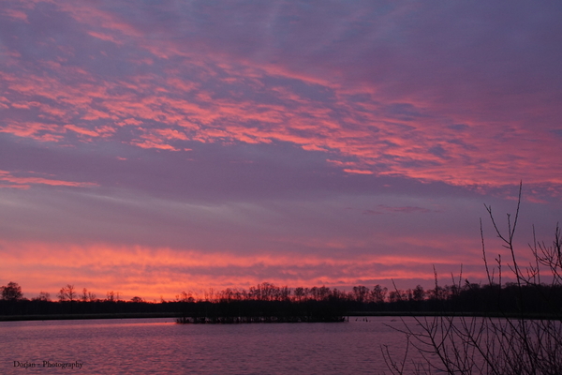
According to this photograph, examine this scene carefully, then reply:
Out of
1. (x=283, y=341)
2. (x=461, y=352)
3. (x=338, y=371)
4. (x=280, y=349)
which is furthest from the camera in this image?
(x=283, y=341)

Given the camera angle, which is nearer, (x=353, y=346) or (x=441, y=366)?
(x=441, y=366)

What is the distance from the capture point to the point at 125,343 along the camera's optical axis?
6669cm

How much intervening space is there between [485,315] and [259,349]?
1940 inches

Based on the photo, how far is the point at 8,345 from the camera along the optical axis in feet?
204

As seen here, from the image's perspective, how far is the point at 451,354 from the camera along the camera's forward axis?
4341 centimetres

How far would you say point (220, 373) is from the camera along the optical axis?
118 ft

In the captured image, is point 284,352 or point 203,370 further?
point 284,352

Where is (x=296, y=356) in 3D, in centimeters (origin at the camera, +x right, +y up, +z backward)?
(145, -1590, -4606)

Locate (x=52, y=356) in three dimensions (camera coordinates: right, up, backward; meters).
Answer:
(-22.77, -16.88, -48.91)

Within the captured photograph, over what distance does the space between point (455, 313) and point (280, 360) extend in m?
37.6

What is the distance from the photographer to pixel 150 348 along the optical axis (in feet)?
191

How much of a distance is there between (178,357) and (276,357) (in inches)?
397

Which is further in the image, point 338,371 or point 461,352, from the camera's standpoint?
point 461,352

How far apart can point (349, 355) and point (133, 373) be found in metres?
19.8

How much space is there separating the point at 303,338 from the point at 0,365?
38.5 m

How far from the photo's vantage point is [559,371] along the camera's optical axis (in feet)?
24.6

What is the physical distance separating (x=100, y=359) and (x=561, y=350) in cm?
4658

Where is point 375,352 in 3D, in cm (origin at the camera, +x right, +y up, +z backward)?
(933, -1638, -4853)

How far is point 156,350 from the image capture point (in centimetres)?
5584

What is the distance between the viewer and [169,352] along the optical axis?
5350 cm

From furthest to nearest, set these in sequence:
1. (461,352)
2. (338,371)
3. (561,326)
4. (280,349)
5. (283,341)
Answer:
(283,341)
(280,349)
(461,352)
(338,371)
(561,326)

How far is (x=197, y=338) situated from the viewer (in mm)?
72625
